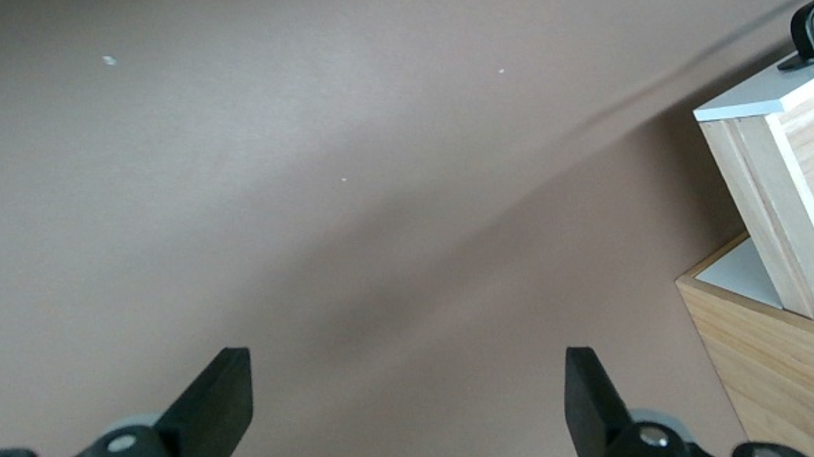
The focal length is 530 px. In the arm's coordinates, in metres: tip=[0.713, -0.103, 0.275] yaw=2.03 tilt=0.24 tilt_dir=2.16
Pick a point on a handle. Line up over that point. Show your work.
Handle: pixel (803, 33)
Going straight down, the gripper lands at: (351, 215)
Error right in the image ~ 0.300 m
Error up in the image ~ 0.128 m
Image right, in the arm's axes = (cos(yaw), sin(yaw)) = (cos(2.03), sin(2.03)) = (-0.443, 0.896)
Image up, in the arm's axes = (-sin(yaw), cos(yaw)) = (-0.896, -0.443)
Move = error right * image right + error up * image up = 0.300 * (-0.443, 0.896) + 0.128 * (-0.896, -0.443) = (-0.248, 0.212) m
Goal = tip + move = (0.713, -0.103) + (-0.248, 0.212) = (0.465, 0.109) m
Length of the move = sqrt((-0.248)**2 + 0.212**2) = 0.326 m
Lined up before moving (within 0.02 m)? 0.326 >= 0.02, so no
